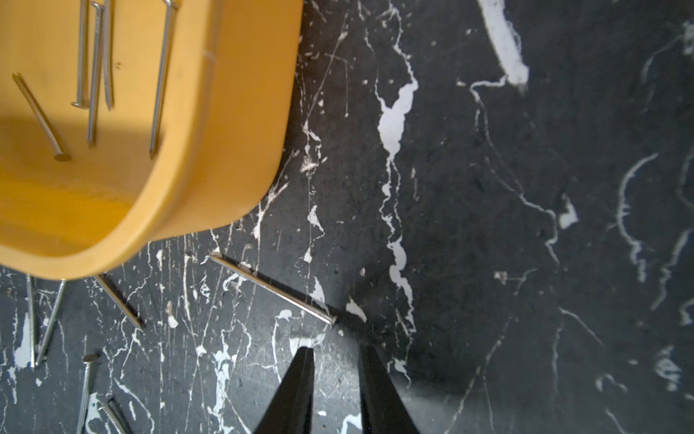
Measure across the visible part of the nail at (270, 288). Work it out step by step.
Actual size ≈ 7.5 cm
Opposite edges: (206, 256), (335, 321)
Size in the image = √((335 - 206)² + (321 - 256)²) = 144 px
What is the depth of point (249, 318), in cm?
12.6
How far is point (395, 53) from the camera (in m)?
0.103
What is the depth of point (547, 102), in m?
0.090
